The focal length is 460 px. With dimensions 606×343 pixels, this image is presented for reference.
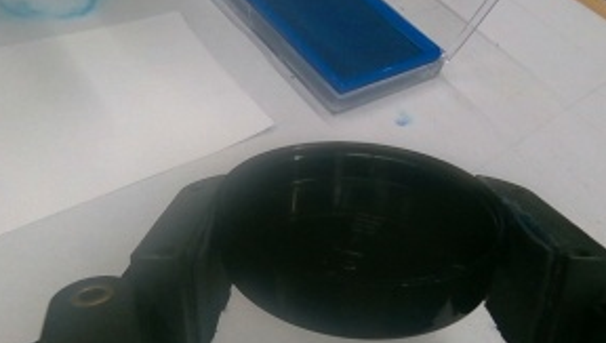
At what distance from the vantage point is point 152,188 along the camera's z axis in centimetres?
19.4

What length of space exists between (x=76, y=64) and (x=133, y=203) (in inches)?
3.59

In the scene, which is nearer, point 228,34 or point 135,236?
point 135,236

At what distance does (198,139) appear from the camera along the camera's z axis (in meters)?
0.22

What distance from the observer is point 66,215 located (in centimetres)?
17.9

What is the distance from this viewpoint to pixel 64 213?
179mm

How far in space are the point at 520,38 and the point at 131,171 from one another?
0.964ft

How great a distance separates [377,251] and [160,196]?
12.5 cm

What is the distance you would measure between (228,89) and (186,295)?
7.56 inches

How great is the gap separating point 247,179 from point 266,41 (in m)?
0.20

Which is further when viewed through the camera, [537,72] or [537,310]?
[537,72]

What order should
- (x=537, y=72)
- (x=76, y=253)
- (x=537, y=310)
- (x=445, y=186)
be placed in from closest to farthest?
(x=537, y=310) < (x=445, y=186) < (x=76, y=253) < (x=537, y=72)

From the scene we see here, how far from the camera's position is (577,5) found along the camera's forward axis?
0.40 meters

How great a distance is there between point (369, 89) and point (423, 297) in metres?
0.19

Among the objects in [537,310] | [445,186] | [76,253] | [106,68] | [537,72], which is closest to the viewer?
[537,310]

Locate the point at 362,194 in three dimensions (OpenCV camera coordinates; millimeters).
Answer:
(13, 5, 95)

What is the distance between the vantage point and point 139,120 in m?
0.22

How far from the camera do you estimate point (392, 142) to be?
242 millimetres

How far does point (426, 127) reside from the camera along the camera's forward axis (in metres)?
0.26

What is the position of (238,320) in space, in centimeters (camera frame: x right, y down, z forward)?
(-2.3, 5.5, 16.4)

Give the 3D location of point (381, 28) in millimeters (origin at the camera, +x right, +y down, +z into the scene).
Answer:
(48, -87, 282)

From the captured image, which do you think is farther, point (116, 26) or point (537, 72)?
point (537, 72)

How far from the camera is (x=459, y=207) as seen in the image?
86 millimetres
